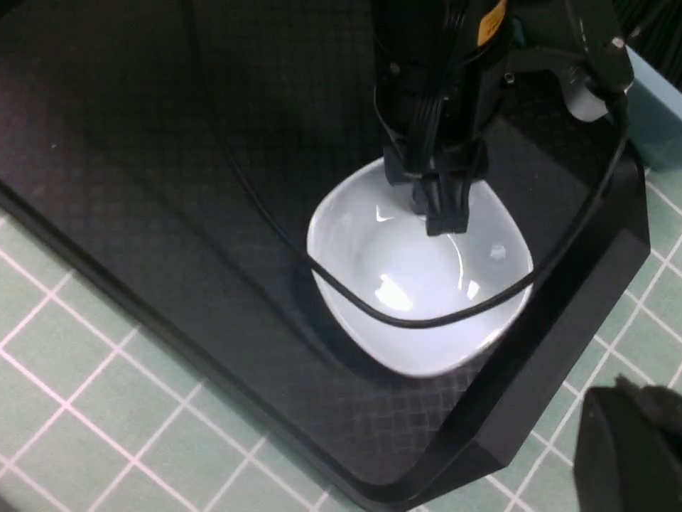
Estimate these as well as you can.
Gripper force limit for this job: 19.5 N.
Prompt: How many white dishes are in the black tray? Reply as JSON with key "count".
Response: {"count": 1}

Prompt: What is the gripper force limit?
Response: 19.5 N

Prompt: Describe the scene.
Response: A shiny white dish with rounded corners sits in a black tray with a textured base. A dark robot arm or gripper reaches over it, with a black cable hanging across the view. The tray rests on a green surface marked with a pale grid.

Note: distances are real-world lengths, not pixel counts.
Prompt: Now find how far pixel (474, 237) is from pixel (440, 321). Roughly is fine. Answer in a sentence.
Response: The estimated distance from pixel (474, 237) to pixel (440, 321) is 0.06 m.

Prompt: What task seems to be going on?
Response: Reaching for a white dish in a tray

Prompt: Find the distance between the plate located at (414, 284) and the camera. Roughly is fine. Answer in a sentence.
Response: In camera coordinates, the plate located at (414, 284) has a depth of 0.39 m.

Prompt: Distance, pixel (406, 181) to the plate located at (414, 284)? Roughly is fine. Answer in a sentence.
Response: The 3D distance between pixel (406, 181) and the plate located at (414, 284) comes to 0.09 m.

